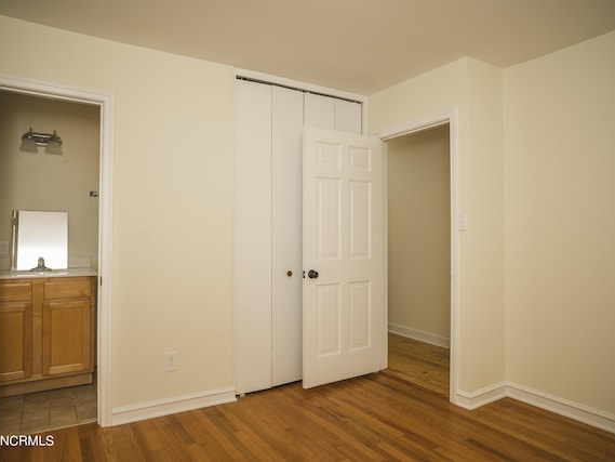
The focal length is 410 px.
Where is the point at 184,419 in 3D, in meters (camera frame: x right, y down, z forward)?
(-0.84, 1.28, 2.76)

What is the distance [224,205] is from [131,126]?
834 mm

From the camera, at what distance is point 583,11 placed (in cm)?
236

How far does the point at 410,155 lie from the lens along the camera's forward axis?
5004mm

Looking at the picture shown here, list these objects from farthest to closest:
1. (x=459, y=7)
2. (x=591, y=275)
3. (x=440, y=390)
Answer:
(x=440, y=390) > (x=591, y=275) > (x=459, y=7)

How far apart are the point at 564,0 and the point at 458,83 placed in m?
0.87

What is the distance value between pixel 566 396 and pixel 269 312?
7.24ft

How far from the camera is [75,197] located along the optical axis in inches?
154

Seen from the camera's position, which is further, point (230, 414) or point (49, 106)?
point (49, 106)

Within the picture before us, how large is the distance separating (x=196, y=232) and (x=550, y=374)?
2760 mm

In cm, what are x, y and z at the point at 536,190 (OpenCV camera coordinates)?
(170, -30, 305)

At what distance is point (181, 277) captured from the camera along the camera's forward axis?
2.91 metres

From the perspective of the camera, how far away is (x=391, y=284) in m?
5.29

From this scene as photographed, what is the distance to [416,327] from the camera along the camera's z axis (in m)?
4.90

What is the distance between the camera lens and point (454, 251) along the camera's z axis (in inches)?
121

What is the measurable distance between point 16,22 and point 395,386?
12.0ft

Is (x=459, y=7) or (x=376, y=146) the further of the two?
(x=376, y=146)

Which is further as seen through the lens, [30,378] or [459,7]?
[30,378]

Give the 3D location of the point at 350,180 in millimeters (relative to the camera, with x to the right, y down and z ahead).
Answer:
(370, -436, 3509)

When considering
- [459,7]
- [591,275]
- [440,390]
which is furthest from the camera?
[440,390]

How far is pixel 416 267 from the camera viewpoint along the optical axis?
495 cm

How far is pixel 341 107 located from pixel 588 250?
225cm

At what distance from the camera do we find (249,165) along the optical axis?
3.24m
